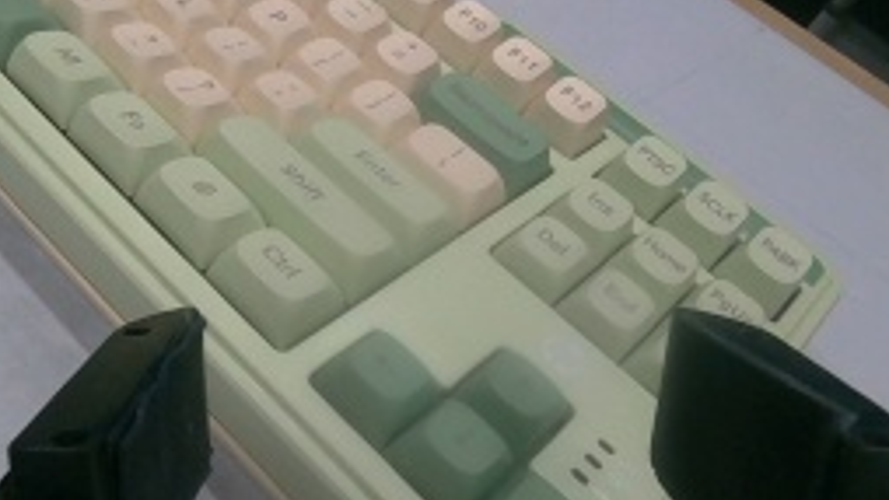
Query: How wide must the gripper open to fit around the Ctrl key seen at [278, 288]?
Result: Around 2.3 cm across.
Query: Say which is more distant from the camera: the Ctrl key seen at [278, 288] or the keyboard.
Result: The farther one is the keyboard.
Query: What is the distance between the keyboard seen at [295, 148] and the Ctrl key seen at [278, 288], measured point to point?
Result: They're about 4.6 cm apart.
